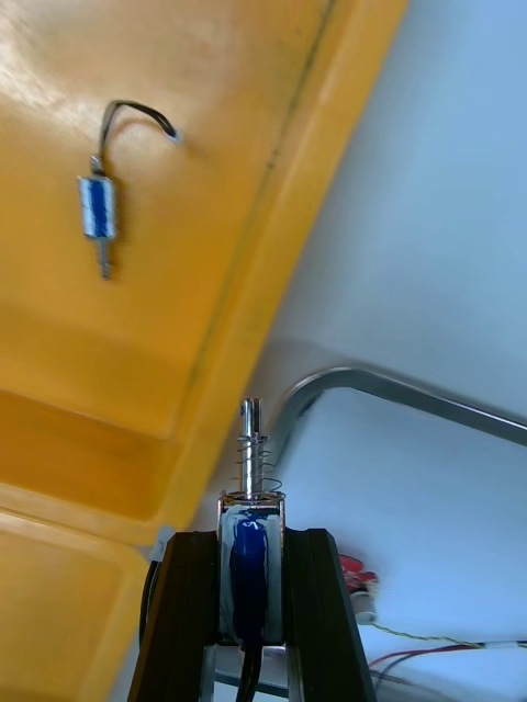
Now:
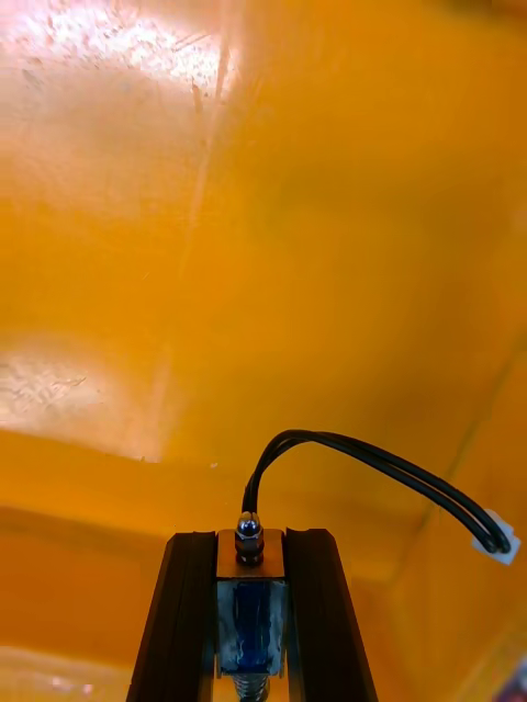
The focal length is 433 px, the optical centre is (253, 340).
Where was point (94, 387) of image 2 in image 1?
out of view
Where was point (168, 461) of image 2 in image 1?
out of view
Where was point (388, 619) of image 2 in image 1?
[151, 460]
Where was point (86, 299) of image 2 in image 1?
out of view
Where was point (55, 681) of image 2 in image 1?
out of view
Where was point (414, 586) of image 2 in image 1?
[179, 432]
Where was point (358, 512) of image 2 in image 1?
[132, 357]
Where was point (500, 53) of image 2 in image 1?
out of view
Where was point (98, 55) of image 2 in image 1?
out of view
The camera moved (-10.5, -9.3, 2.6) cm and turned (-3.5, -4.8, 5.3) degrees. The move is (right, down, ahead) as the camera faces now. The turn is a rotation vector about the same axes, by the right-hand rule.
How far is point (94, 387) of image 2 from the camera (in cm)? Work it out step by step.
In image 1: out of view, so can't triangulate
Estimated depth ≈ 20.3 cm
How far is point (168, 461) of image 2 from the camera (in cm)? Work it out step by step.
In image 1: out of view, so can't triangulate
Estimated depth ≈ 22.0 cm
